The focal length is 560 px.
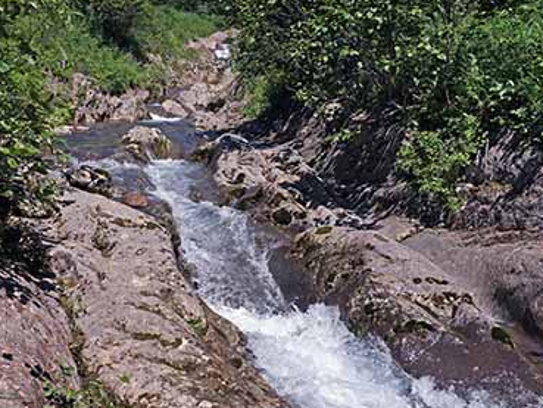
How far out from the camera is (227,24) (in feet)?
67.6

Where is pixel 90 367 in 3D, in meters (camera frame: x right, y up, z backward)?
(-1.64, -1.47, -5.08)

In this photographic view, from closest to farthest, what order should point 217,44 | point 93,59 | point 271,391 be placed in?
1. point 271,391
2. point 93,59
3. point 217,44

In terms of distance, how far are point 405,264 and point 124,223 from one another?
12.9 feet

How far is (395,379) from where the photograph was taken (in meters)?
6.90

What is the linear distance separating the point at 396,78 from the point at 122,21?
22.1 m

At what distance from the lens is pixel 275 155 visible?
48.9 ft

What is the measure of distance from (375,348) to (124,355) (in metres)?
3.41

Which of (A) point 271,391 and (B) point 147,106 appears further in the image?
(B) point 147,106

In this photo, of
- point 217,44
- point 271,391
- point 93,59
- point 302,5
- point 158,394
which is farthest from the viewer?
point 217,44

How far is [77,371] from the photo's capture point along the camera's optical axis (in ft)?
16.1

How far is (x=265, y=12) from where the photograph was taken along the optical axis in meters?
14.3

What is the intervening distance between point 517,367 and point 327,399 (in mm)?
2078

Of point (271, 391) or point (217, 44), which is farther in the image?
point (217, 44)

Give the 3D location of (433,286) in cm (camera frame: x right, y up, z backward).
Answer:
(207, -105, -776)

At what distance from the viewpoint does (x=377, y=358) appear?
23.7 ft

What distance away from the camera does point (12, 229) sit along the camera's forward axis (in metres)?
5.88

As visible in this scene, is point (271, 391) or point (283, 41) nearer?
point (271, 391)

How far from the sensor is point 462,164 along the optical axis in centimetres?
942

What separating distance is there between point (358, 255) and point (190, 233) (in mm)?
3626

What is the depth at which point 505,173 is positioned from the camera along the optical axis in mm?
8951

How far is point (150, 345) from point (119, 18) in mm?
26635

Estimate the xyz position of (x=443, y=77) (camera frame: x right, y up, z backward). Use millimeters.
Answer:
(2941, 2204, -9967)
